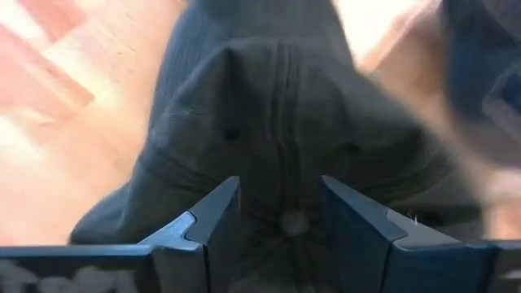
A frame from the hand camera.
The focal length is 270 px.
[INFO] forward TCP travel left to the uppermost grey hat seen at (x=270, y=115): 0.020 metres
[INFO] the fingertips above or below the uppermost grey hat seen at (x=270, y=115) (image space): Below
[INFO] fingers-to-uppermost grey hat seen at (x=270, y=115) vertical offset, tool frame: Up 0.028 metres
